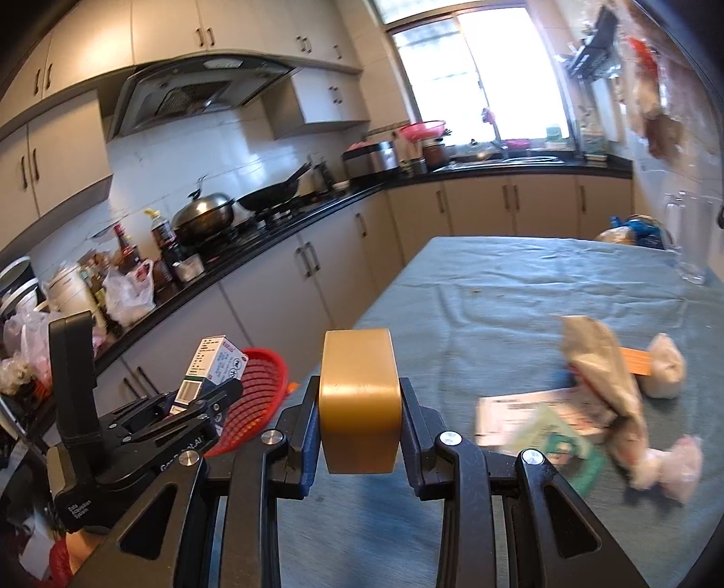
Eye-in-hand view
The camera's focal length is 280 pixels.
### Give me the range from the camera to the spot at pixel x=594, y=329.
14.6 cm

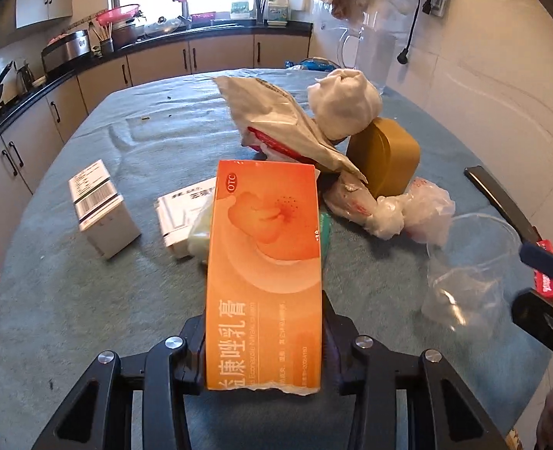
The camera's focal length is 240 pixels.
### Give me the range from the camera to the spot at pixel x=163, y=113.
28.8 cm

